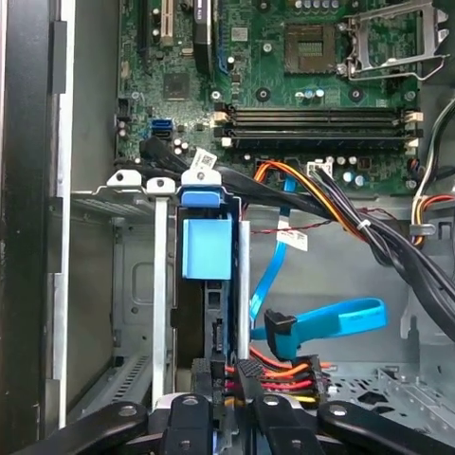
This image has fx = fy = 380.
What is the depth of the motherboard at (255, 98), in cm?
30.5
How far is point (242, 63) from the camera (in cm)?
30.8
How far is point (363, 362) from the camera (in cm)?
31.4
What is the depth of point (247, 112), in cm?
30.0
